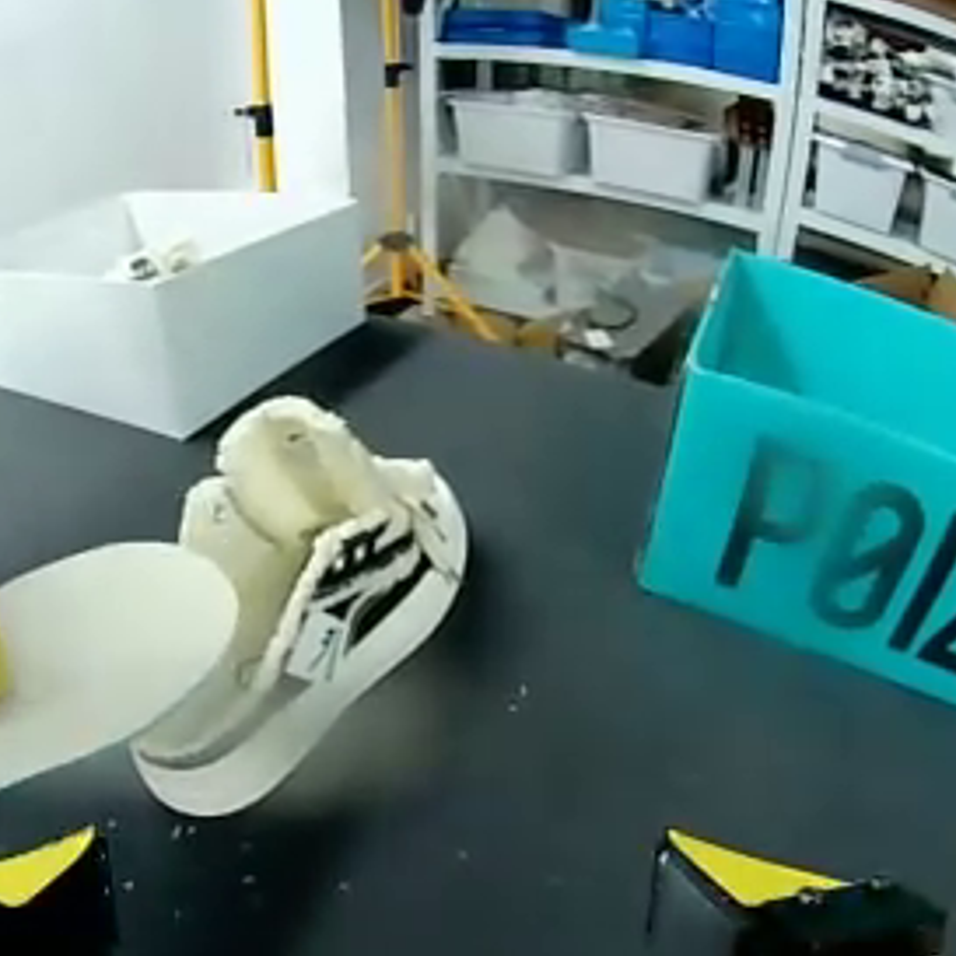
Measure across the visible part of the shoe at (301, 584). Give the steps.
Actual span ~ 19.3 cm
Edges: (184, 810), (370, 453)
Apparent span = sqrt((370 - 184)**2 + (810 - 453)**2) = 403 px
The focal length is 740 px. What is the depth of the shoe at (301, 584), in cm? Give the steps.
Depth = focal length * actual span / apparent span = 740 * 19.3 / 403 = 35.4 cm
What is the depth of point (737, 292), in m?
0.544
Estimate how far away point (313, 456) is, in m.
0.358
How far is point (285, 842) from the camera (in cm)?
32.8
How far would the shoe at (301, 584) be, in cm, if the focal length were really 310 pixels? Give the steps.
Depth = focal length * actual span / apparent span = 310 * 19.3 / 403 = 14.8 cm
